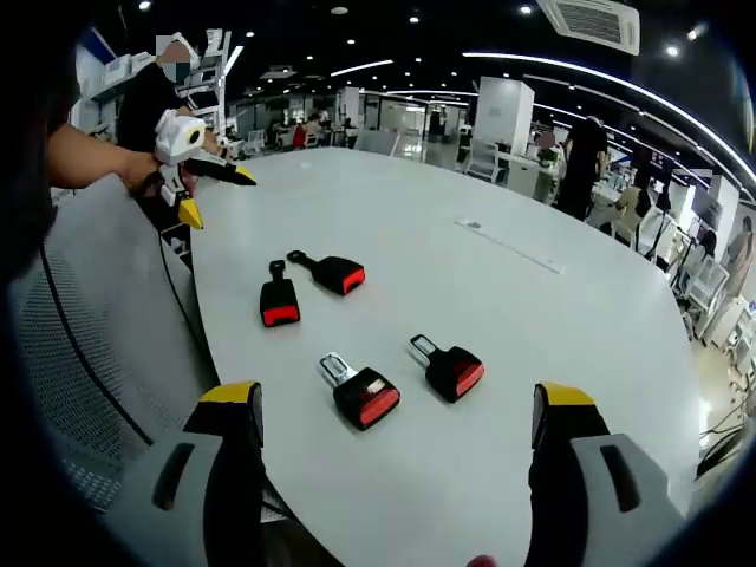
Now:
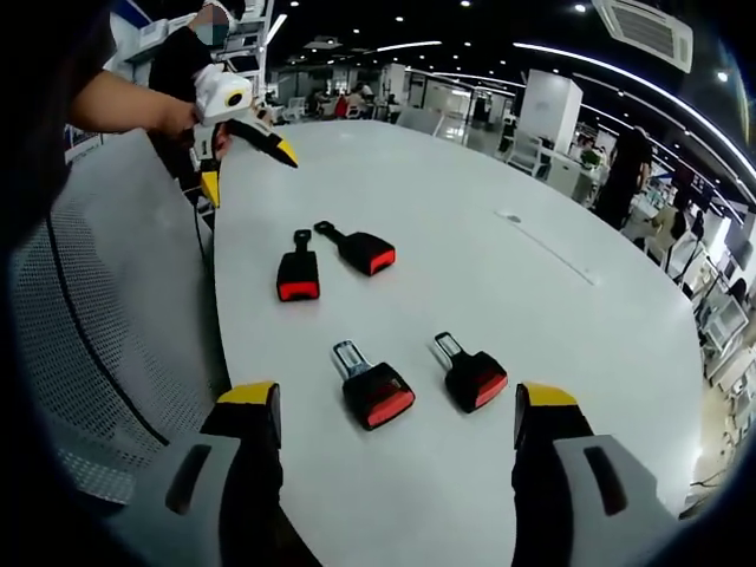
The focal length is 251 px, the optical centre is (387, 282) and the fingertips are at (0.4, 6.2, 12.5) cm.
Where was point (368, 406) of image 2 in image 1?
[359, 408]
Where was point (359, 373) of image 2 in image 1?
[346, 381]
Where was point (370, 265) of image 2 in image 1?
[343, 285]
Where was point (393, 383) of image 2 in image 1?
[378, 383]
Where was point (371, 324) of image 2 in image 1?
[351, 337]
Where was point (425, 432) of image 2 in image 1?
[415, 427]
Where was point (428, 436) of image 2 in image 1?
[418, 430]
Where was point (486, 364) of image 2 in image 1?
[460, 357]
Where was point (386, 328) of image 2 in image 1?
[366, 339]
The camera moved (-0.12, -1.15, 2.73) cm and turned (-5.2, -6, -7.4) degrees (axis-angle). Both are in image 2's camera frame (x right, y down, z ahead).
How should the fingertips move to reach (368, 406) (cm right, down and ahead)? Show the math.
Same point in image 1: (359, 408)
Lens distortion: small
Corrected for the turn = (359, 408) rotated by (5.2, 6, 7.4) degrees = (372, 377)
Disparity in y = 377 - 406 = -29 px
Pixels from centre = 377 - 282 = 95 px
Depth = (focal length * move down - pixels from centre * move ahead) / disparity = (251 * (-1.15) - 95 * 2.73) / (-29) = (-288.65 - 259.35) / (-29) = -548 / (-29) = 18.9 cm
Right of the camera ~ -1.5 cm
Down from the camera ~ 10.3 cm
From the fingertips = (right, down, depth) - fingertips = (-1.5, 10.3, 18.9) - (0.4, 6.2, 12.5) = (-1.9, 4.1, 6.4) cm
Between the fingers? no
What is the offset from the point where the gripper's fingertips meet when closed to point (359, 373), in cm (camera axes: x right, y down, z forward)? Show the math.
Same point in image 1: (346, 381)
Lens distortion: small
Corrected for the turn = (346, 381) rotated by (5.2, 6, 7.4) degrees = (363, 350)
Disparity in y = 350 - 373 = -23 px
Pixels from centre = 350 - 282 = 68 px
Depth = (focal length * move down - pixels from centre * move ahead) / disparity = (251 * (-1.15) - 68 * 2.73) / (-23) = (-288.65 - 185.64) / (-23) = -474.29 / (-23) = 20.6 cm
Right of the camera ~ -2.4 cm
Down from the camera ~ 8.0 cm
From the fingertips = (right, down, depth) - fingertips = (-2.4, 8.0, 20.6) - (0.4, 6.2, 12.5) = (-2.8, 1.8, 8.1) cm
Between the fingers? no
